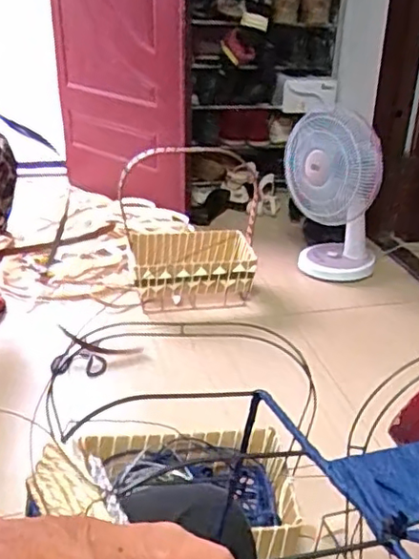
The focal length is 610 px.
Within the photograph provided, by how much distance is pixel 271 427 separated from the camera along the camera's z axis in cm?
105.5

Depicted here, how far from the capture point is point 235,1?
2.204m

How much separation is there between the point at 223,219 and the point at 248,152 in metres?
0.336

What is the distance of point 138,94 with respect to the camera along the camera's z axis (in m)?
2.226

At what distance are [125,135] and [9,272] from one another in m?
0.718

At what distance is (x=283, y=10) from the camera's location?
7.300ft

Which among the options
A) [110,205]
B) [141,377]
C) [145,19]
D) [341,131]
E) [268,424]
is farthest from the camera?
[110,205]

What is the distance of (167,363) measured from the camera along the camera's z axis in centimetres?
151.6

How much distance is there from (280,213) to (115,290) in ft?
2.793

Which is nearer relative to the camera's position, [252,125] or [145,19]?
[145,19]

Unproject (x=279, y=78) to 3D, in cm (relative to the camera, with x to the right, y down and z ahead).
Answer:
(26.3, -73.8, 235.0)

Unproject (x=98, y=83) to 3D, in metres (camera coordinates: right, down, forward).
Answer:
(-0.399, -0.709, 2.365)

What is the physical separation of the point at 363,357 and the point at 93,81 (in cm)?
146.0

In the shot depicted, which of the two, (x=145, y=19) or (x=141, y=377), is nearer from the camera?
(x=141, y=377)

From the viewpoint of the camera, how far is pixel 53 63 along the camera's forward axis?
2.530 m

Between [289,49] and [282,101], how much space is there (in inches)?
7.17

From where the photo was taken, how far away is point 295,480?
90.7 centimetres

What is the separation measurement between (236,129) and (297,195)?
786 mm

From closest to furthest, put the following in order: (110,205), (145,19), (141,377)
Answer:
(141,377) < (145,19) < (110,205)

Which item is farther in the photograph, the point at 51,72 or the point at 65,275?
the point at 51,72

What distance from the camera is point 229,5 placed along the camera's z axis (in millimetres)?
2237

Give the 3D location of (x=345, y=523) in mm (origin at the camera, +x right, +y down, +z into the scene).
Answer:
(205, 370, 886)

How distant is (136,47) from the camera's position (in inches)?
87.17
